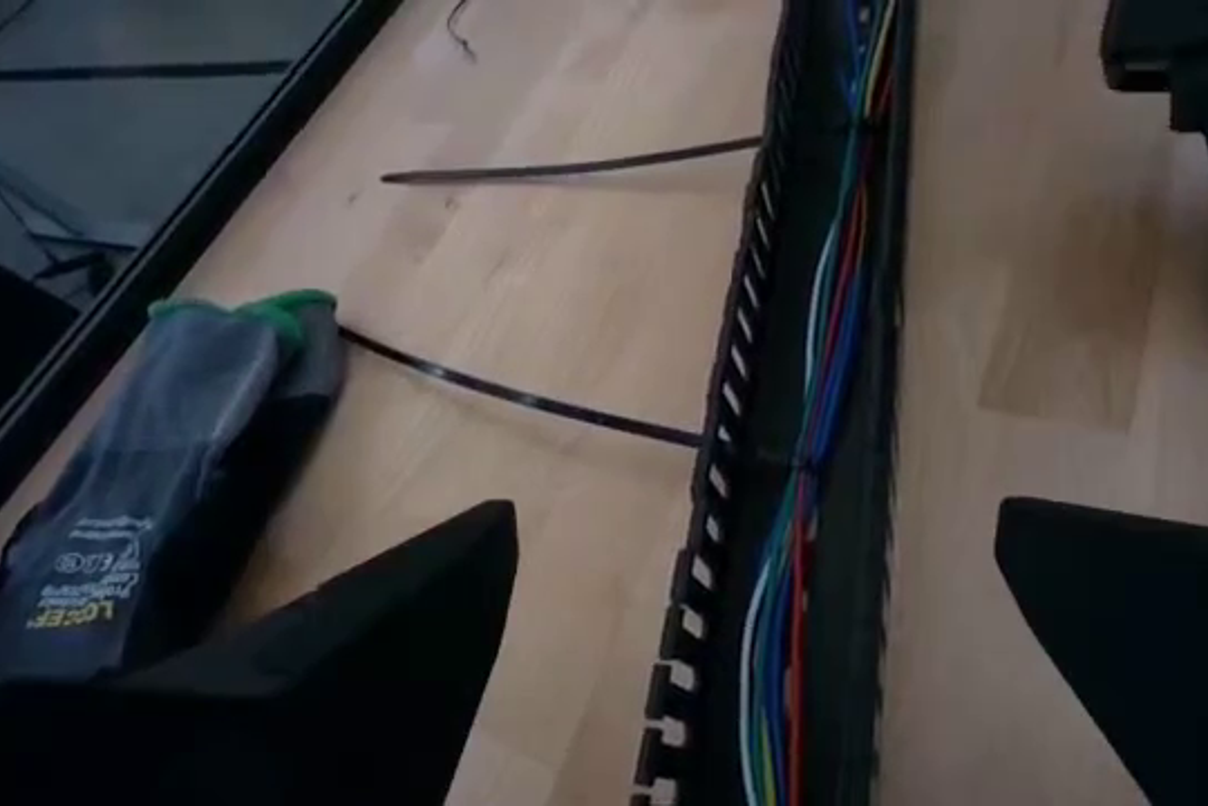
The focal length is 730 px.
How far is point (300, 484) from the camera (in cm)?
29.8
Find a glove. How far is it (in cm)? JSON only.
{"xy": [137, 493], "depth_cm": 27.1}
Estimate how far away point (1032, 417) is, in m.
0.219
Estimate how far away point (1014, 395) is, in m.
0.224
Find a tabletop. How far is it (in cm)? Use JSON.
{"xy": [542, 249], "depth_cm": 32.4}
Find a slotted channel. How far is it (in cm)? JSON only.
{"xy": [741, 451], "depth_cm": 23.4}
